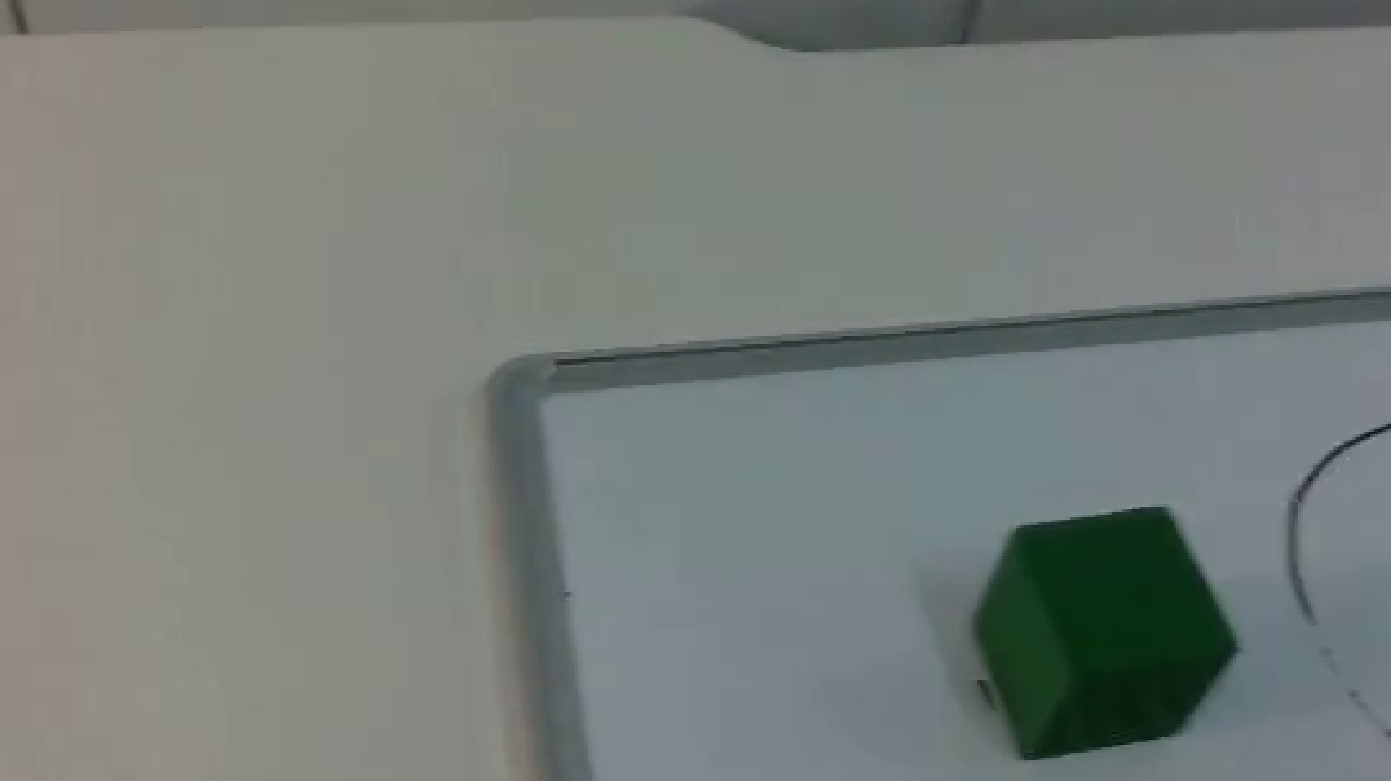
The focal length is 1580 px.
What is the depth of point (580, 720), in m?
0.45
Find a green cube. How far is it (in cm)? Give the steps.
Position in the image: (1105, 632)
Edge pixels: (981, 651), (1221, 609)
Span in pixels = √((1221 − 981)² + (651 − 609)²) = 244 px
Real span ≈ 7.1 cm
Depth = focal length × real span ÷ span in pixels = 1580 × 7.1 ÷ 244 = 46.0 cm
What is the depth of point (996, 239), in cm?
60.7
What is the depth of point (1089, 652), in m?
0.42
